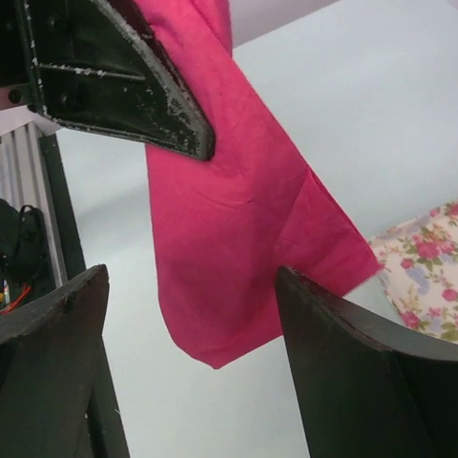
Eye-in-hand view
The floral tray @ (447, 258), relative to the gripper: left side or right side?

right

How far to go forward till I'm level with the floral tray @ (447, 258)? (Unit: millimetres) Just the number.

167

